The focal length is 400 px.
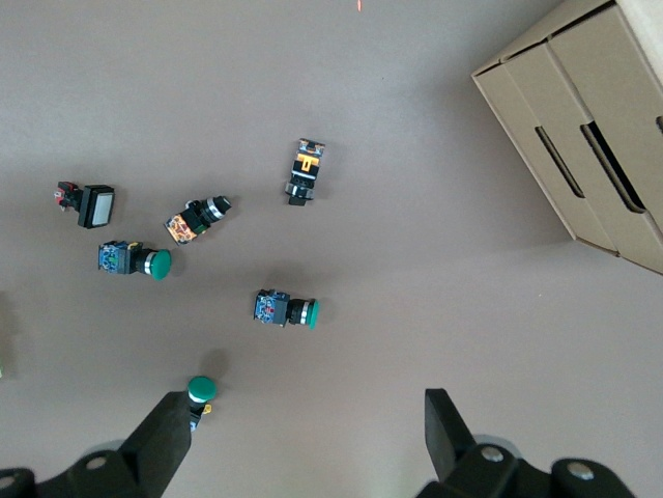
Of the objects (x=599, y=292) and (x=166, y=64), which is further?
(x=599, y=292)

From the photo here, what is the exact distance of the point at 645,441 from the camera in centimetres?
57.2

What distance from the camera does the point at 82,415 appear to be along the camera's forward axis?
577mm

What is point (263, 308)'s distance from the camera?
50.0 cm

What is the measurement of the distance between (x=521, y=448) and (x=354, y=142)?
1.627ft

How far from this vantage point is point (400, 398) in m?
0.561

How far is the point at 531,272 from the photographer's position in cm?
51.0

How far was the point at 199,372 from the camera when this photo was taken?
0.555 metres

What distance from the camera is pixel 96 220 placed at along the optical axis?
0.477 meters

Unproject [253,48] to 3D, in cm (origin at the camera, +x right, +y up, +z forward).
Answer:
(-9.1, 22.7, 44.8)

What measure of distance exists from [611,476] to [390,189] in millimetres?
412

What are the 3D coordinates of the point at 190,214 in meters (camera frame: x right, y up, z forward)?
(-0.169, 0.043, 0.471)

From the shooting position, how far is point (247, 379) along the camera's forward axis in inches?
21.92

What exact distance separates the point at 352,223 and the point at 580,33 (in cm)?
29.8

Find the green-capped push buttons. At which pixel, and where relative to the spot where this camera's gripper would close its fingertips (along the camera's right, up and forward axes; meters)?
[288,309], offset (-0.046, -0.014, 0.340)

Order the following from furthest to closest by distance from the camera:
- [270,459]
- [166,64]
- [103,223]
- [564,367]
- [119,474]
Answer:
[270,459], [564,367], [103,223], [166,64], [119,474]

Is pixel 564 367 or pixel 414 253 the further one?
pixel 564 367

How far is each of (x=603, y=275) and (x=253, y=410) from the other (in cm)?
50.4
